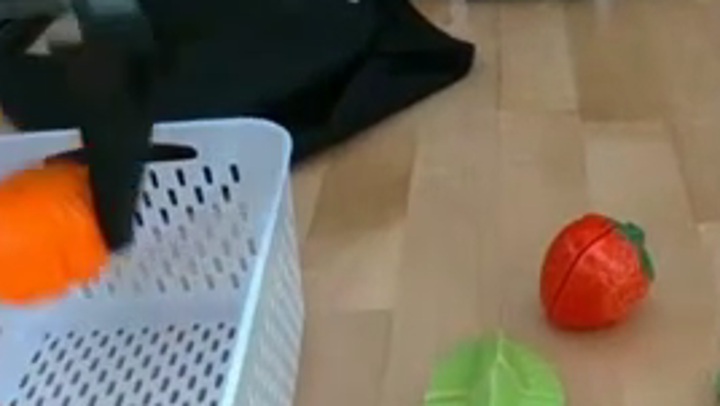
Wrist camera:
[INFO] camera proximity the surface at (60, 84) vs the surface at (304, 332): The surface at (304, 332).
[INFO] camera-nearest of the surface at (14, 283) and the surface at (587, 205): The surface at (14, 283).
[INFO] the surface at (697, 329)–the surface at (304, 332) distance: 166 millimeters.
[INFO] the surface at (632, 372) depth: 329 millimeters.
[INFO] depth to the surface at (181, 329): 384 millimeters.
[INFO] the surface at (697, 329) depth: 345 millimeters.
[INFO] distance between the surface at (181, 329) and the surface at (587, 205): 202 millimeters.
